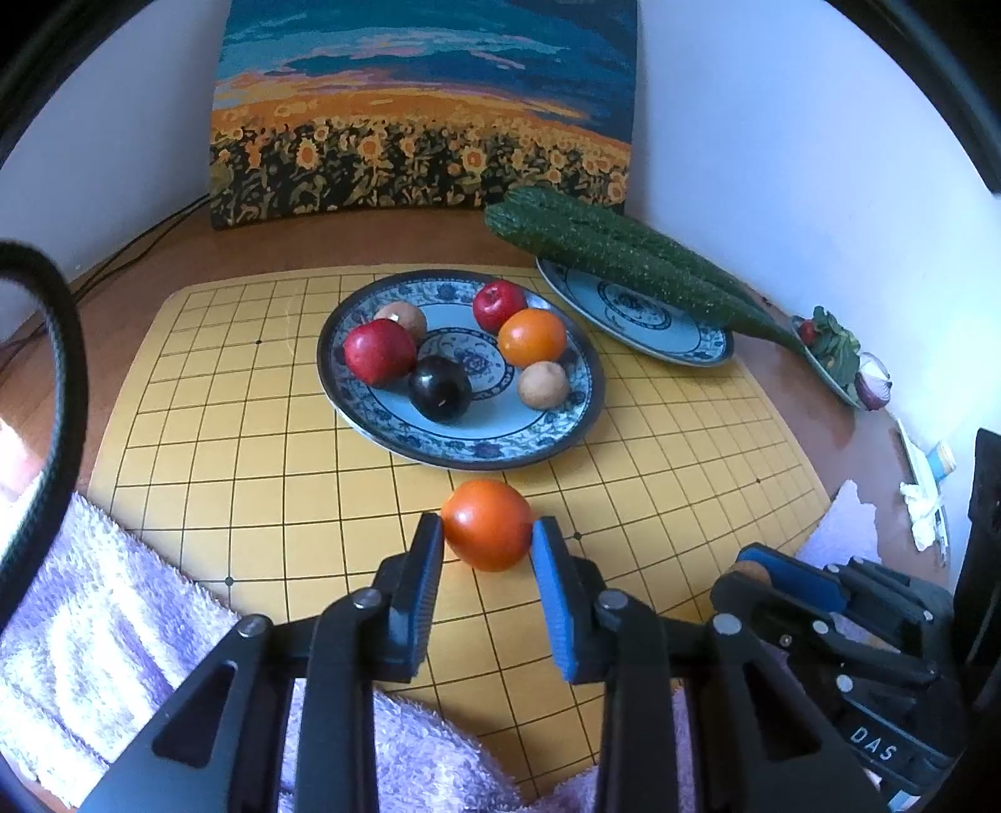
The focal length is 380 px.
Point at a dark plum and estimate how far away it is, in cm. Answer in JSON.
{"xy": [440, 388], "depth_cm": 15.6}
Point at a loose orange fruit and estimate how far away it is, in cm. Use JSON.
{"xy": [488, 523], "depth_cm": 11.8}
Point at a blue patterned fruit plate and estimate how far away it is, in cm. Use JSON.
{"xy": [463, 438], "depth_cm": 16.8}
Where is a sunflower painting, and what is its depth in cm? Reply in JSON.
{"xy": [426, 113], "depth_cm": 28.7}
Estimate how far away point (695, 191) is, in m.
0.412
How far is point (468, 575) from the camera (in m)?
0.135
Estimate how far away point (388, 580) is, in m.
0.090
